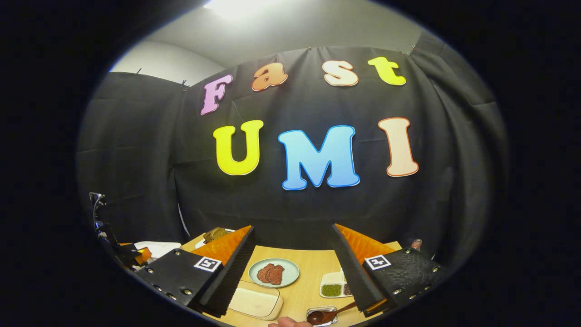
[request] Say the depth of the point at (193,121).
[reply] 76.1 centimetres.
[request] Check the photo: how much farther is the point at (243,164) than the point at (322,175)?
[reply] 9.2 centimetres.
[request] camera to the point at (193,145) distance pls
[reply] 75.0 centimetres.
[request] The point at (257,232) — depth?
[reply] 65.3 centimetres.
[request] What's the range from the camera to the point at (219,161)?
[reply] 70.6 centimetres.
[request] Straight-line distance, the point at (257,232) to the point at (322,175)?
[reply] 45.5 centimetres.
[request] How far does the point at (193,121) sit from the point at (193,145)?
[reply] 19.7 centimetres.
[request] How far apart, point to point, are the point at (336,77) and the point at (219,161)?
[reply] 79.1 centimetres.
